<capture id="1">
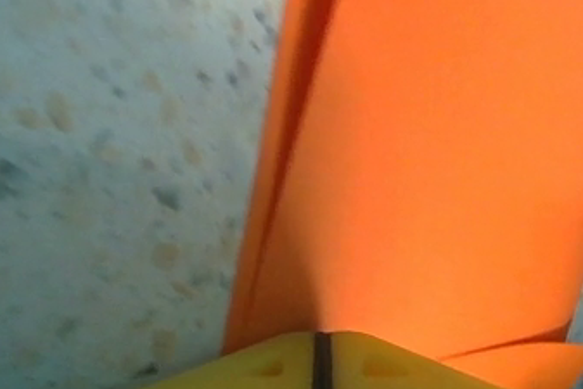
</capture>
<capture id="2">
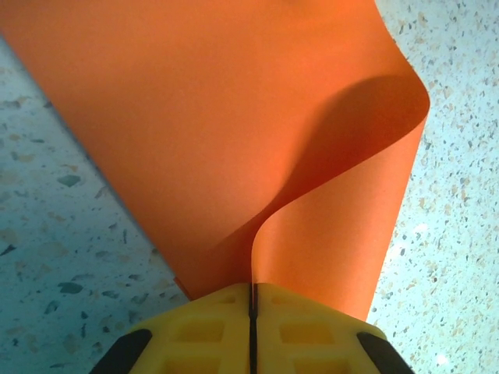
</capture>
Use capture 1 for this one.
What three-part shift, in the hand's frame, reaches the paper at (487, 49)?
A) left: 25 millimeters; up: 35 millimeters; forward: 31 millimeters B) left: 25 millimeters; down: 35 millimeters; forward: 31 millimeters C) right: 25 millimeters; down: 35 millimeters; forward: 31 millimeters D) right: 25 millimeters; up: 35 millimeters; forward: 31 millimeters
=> D) right: 25 millimeters; up: 35 millimeters; forward: 31 millimeters
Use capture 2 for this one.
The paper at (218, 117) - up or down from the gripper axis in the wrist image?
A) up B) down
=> A) up
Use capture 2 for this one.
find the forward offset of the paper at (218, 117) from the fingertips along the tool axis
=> 14 millimeters
